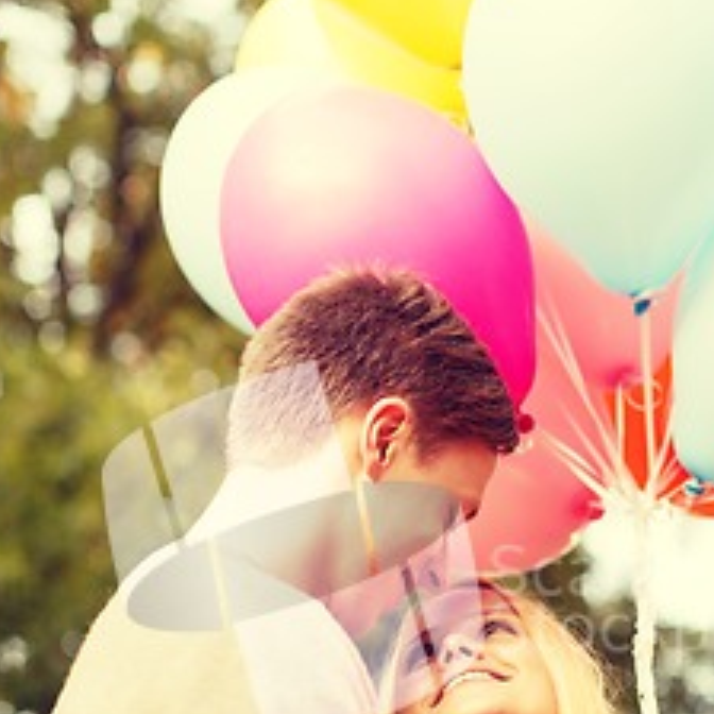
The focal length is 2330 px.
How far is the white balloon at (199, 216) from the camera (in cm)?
284.2
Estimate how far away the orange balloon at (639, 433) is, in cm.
283.6
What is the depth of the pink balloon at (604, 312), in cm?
272.9
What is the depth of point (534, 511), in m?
3.004
